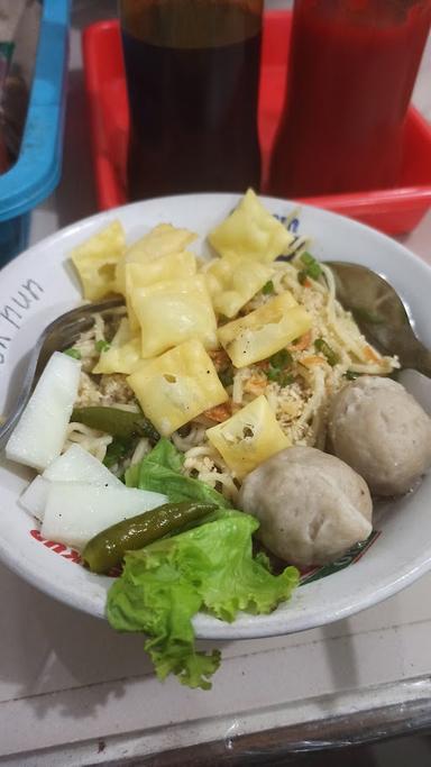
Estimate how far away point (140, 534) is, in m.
0.221
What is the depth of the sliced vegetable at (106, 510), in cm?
22.9
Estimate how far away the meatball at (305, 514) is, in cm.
22.1
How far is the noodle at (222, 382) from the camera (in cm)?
27.7
